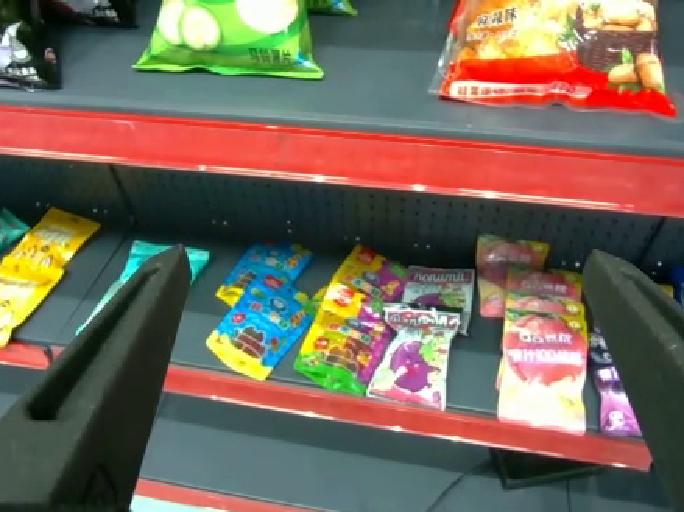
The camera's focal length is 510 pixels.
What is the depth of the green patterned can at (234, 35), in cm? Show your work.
Physical size ≈ 13.5 cm
Edges: (153, 31), (309, 39)
Apparent size = √((309 - 153)² + (39 - 31)²) = 156 px
Depth = focal length · physical size / apparent size = 510 · 13.5 / 156 = 44.1 cm
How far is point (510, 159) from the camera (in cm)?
37.3
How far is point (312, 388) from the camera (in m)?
0.710
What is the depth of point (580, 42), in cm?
38.0
